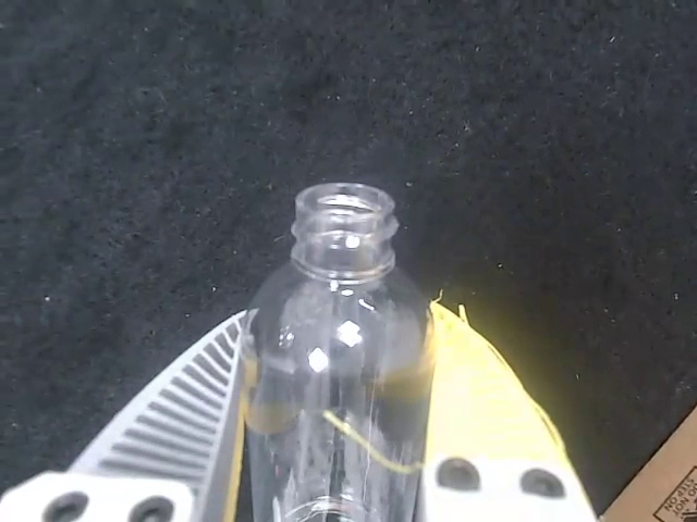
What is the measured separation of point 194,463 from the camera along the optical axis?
0.08 meters

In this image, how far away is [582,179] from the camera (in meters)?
0.17

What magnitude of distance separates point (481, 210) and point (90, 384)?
137 millimetres

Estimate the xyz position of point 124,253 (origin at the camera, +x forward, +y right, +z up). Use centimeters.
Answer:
(15.3, -6.5, 0.0)

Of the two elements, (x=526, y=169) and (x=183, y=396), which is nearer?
(x=183, y=396)

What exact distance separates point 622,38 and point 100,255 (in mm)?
185

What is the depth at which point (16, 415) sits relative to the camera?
15.2cm

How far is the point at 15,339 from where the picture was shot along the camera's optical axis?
151 millimetres

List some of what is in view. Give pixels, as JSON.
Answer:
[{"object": "uncapped clear plastic bottle", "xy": [343, 360]}]

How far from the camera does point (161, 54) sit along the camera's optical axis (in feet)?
0.49

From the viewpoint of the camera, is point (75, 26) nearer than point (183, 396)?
No

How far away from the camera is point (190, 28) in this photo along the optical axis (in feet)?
0.50

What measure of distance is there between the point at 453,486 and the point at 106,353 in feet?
0.39

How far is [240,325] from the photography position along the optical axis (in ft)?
0.39

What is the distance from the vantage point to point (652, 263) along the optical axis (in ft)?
0.58

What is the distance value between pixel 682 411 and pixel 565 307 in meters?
0.06

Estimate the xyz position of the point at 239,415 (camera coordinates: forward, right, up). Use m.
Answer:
(0.097, -0.019, -0.031)
